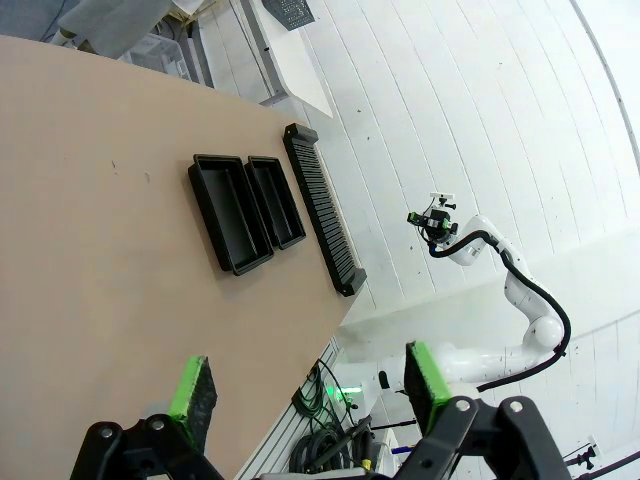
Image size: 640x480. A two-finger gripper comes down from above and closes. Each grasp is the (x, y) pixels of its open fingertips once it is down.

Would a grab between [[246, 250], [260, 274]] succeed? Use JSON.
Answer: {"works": true}

